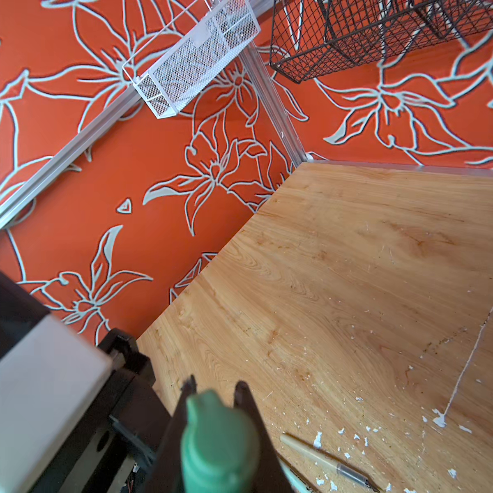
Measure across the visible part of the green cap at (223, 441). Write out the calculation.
Real size ≈ 1.9 cm
Opposite edges: (181, 441), (259, 441)
Size in the image = 259 - 181 = 78 px
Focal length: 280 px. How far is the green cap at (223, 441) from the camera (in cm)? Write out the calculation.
Distance from the camera = focal length × real size / size in the image = 280 × 1.9 / 78 = 6.8 cm
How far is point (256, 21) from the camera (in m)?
0.588
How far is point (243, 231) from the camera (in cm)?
79.3
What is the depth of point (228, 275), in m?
0.696
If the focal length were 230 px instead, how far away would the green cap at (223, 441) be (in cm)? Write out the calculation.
Distance from the camera = focal length × real size / size in the image = 230 × 1.9 / 78 = 5.6 cm
